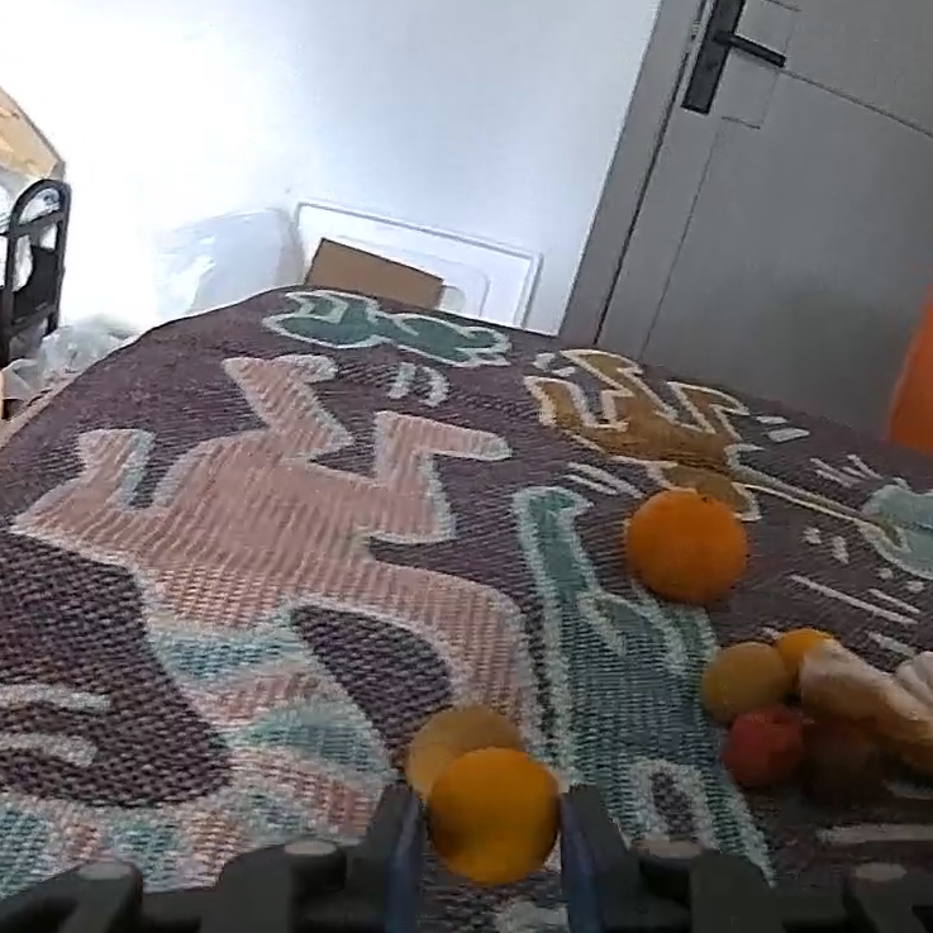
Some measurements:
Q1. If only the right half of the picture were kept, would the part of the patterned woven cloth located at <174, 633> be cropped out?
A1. yes

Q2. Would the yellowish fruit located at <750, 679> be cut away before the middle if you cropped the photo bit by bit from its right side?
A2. yes

